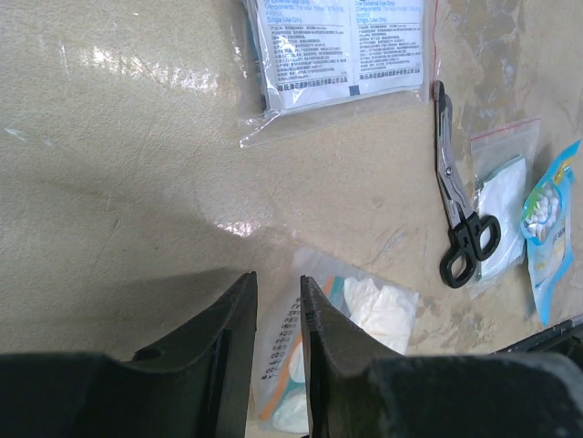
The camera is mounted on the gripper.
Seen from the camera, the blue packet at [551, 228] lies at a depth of 30.7 centimeters.
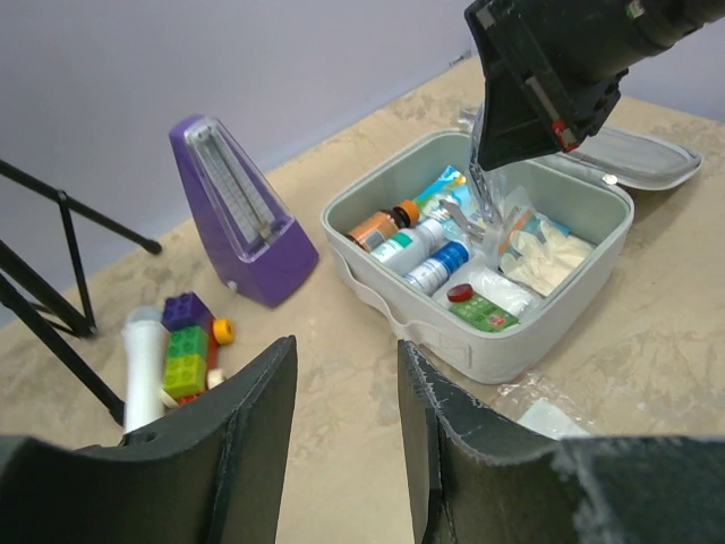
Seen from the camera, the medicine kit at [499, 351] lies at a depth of 35.7 centimeters.
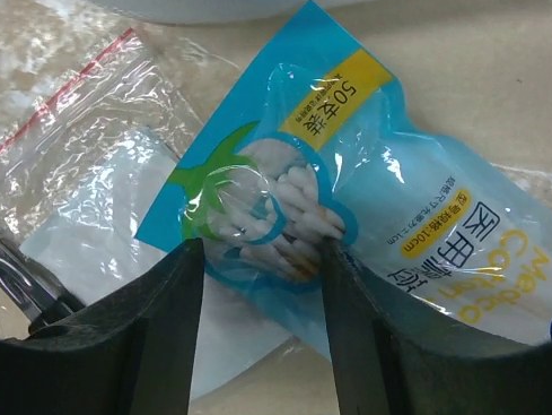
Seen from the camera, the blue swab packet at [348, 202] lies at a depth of 13.2 centimeters.
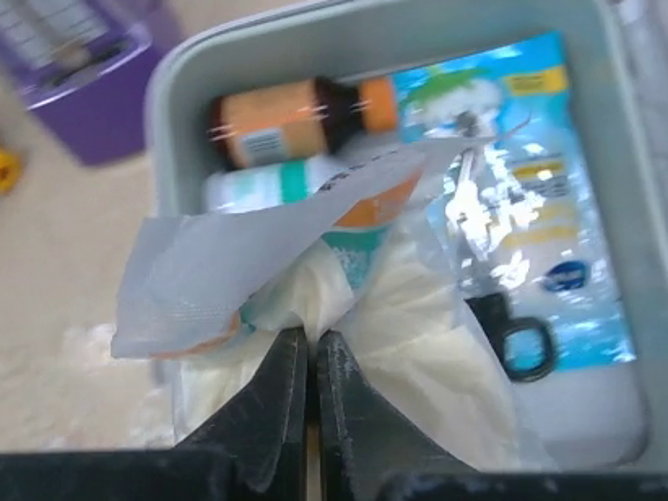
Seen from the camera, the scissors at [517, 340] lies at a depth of 32.7 centimeters.
